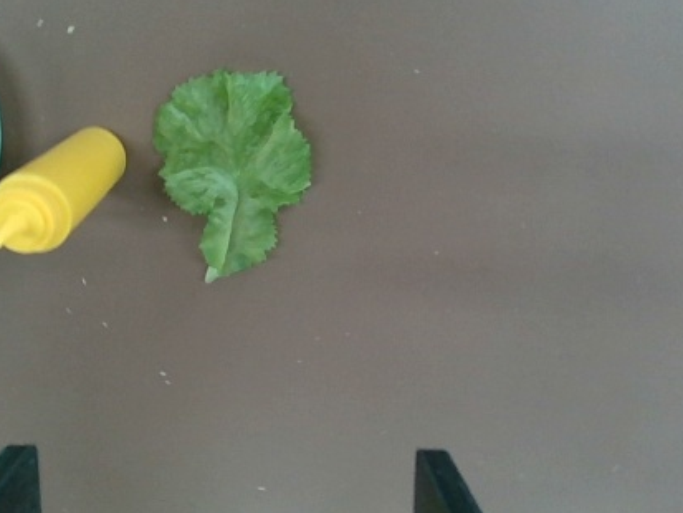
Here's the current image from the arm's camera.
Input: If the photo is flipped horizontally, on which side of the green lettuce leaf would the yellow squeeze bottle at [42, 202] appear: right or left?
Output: right
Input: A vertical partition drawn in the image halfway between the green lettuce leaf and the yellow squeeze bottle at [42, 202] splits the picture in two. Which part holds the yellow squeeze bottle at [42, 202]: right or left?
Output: left
